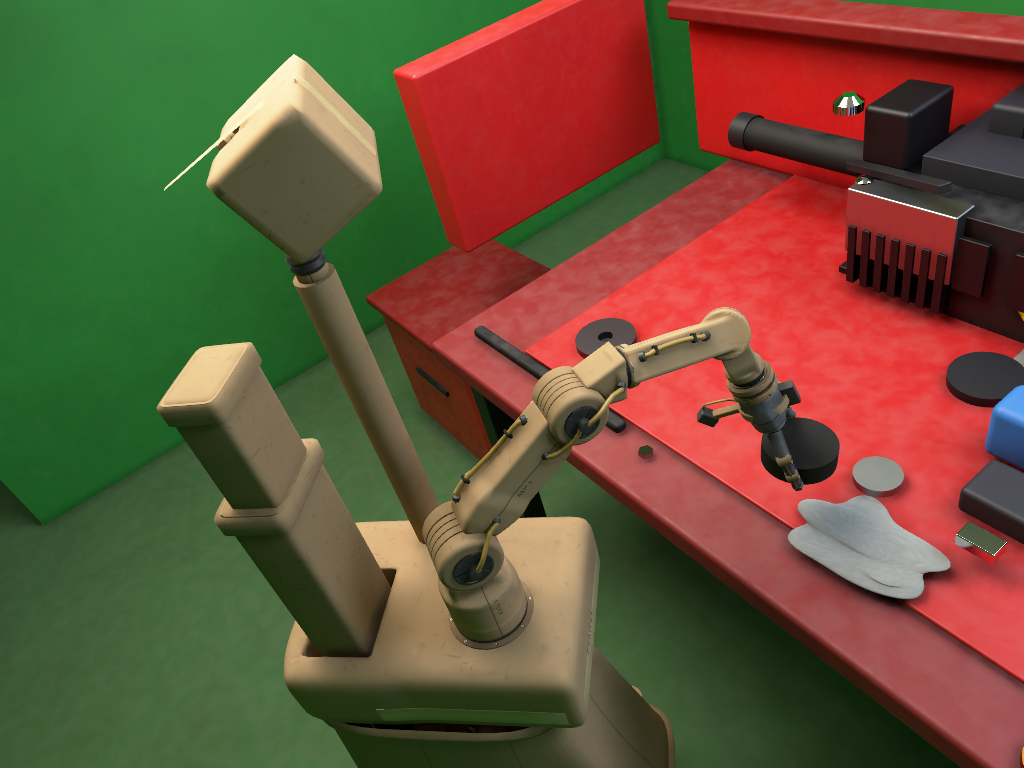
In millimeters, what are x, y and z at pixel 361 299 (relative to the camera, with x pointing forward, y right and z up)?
(3047, -583, 327)

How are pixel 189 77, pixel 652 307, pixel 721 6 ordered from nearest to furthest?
pixel 652 307
pixel 721 6
pixel 189 77

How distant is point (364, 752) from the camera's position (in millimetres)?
1219

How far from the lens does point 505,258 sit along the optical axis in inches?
93.68

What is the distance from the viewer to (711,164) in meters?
3.446

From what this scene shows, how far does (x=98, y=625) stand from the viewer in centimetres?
229.3

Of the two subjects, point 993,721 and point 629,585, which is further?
point 629,585

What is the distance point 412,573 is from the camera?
1.175 m

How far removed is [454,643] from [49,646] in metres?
1.792

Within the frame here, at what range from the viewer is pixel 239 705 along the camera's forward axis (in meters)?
1.979

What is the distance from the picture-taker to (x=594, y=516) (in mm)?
2171

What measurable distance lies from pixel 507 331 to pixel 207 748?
4.121 ft

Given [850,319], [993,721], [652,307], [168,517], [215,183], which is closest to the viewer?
[215,183]

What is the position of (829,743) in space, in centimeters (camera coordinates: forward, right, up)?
(159.1, 64.2, -72.7)

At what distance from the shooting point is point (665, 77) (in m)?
3.387

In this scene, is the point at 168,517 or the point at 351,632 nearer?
the point at 351,632

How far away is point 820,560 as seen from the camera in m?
1.073

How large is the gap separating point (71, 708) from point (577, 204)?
261.1 centimetres

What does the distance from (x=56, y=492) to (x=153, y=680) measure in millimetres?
925

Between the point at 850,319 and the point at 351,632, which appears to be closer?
the point at 351,632

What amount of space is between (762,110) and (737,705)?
134.1 cm

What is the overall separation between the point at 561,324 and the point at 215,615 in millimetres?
1346

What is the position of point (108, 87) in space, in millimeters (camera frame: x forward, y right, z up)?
(2264, -1161, 853)
